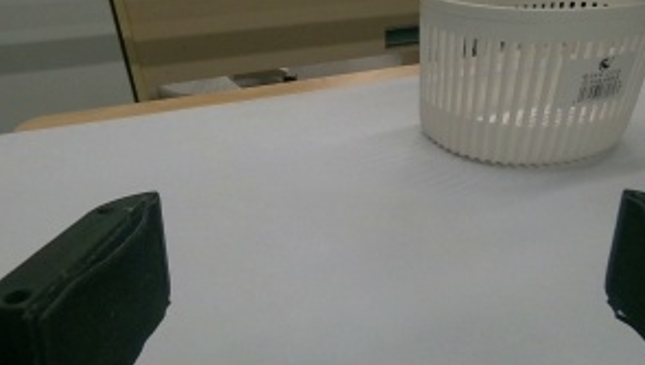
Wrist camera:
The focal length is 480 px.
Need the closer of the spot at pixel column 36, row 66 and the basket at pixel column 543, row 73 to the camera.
basket at pixel column 543, row 73

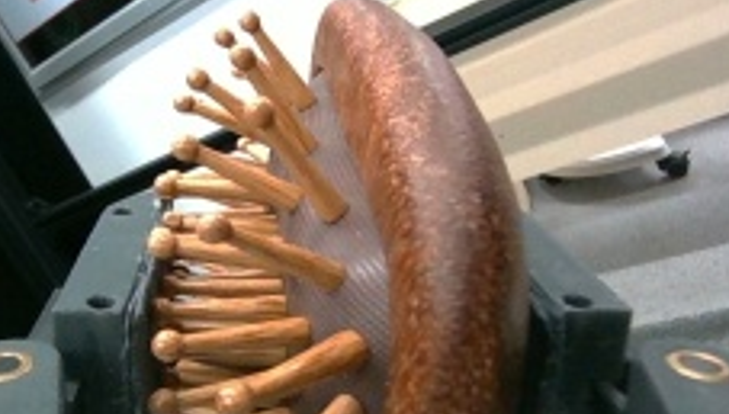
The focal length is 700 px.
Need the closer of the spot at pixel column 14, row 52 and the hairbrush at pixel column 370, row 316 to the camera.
hairbrush at pixel column 370, row 316

